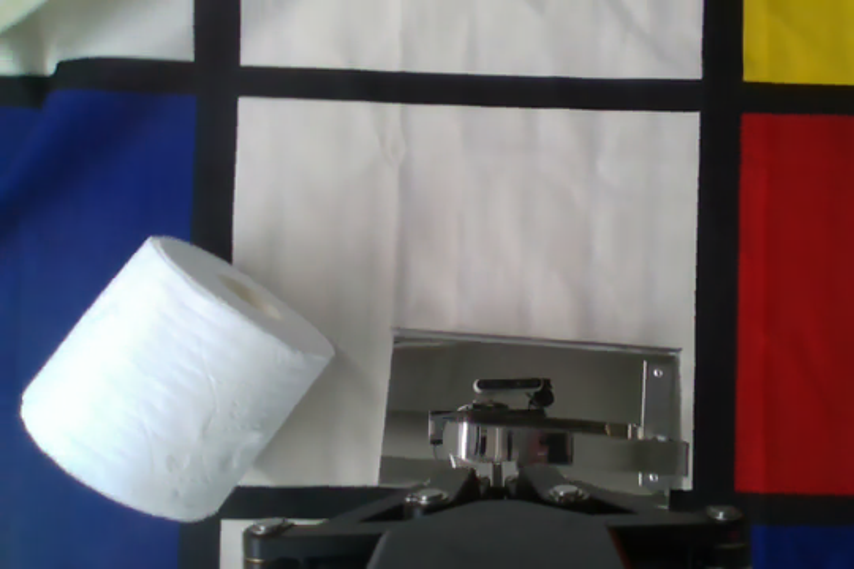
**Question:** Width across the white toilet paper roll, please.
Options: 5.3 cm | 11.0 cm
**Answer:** 11.0 cm

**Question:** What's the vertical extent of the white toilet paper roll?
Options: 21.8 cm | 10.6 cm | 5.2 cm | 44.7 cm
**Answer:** 10.6 cm

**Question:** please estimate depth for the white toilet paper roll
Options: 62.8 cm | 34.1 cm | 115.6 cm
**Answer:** 34.1 cm

